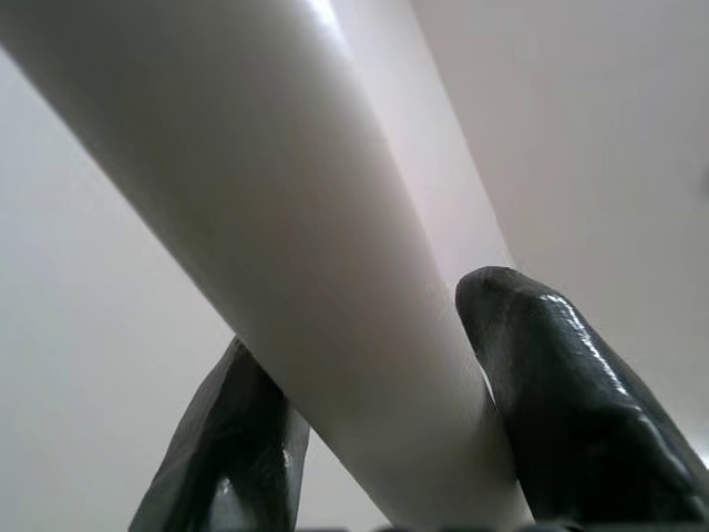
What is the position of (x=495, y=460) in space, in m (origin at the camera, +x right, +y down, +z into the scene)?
(0.021, 0.031, 0.069)

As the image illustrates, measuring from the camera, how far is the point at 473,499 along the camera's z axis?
0.07m

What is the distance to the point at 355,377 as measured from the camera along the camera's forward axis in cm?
5.8

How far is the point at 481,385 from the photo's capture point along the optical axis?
0.225 ft

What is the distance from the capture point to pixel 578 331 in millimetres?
63

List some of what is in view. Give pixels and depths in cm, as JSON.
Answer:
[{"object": "white leg", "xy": [277, 223], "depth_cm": 5.9}]

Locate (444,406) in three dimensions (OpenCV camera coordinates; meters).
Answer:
(0.012, 0.020, 0.063)

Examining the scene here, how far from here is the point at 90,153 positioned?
0.197ft

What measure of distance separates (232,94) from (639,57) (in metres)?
0.98

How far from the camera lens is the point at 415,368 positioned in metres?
0.06

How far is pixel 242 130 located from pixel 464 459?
0.06 metres

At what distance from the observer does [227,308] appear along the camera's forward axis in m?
0.06

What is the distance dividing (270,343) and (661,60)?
0.99 meters

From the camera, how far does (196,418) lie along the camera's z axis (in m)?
0.07

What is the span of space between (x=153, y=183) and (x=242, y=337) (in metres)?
0.02
